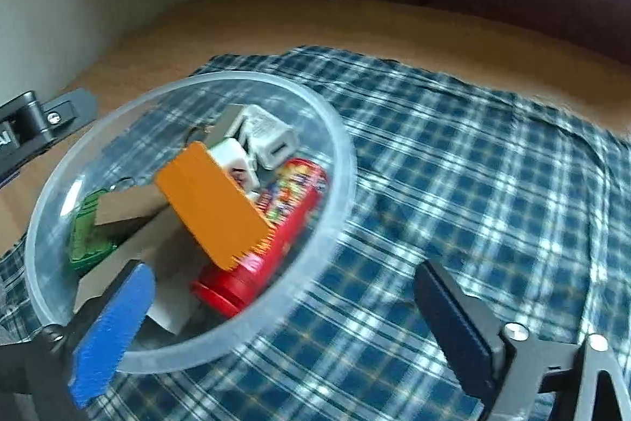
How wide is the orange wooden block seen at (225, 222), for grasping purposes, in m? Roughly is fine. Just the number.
0.03
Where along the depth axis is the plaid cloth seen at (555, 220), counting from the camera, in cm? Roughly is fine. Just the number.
15
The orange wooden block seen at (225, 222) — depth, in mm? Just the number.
147
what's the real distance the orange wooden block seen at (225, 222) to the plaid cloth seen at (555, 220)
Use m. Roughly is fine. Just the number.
0.19
